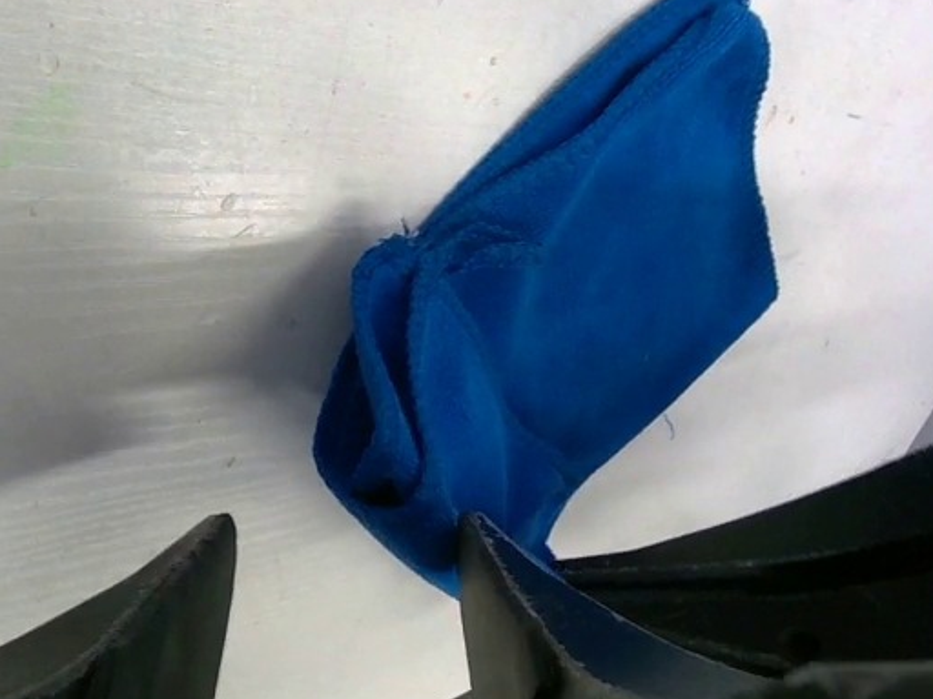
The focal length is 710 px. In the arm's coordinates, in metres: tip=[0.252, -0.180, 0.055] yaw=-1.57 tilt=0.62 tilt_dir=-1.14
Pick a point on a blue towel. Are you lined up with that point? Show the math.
Blue towel: pixel (591, 266)
Where the gripper would land if lowered vertically: (252, 414)
Offset right in the image ~ 0.116 m
Offset up in the image ~ 0.014 m
Image right, in the arm's axes = (cos(yaw), sin(yaw)) = (cos(-1.57), sin(-1.57)) = (0.001, -1.000)
Image up, in the arm's axes = (-sin(yaw), cos(yaw)) = (1.000, 0.001)
Move = offset right * image right + offset up * image up = 0.116 * (0.001, -1.000) + 0.014 * (1.000, 0.001) = (0.014, -0.116) m
Goal = tip + move = (0.252, -0.180) + (0.014, -0.116) = (0.266, -0.296) m
Distance to move = sqrt(0.014**2 + (-0.116)**2) = 0.117 m
Lined up (within 0.02 m)? 0.117 >= 0.02, so no
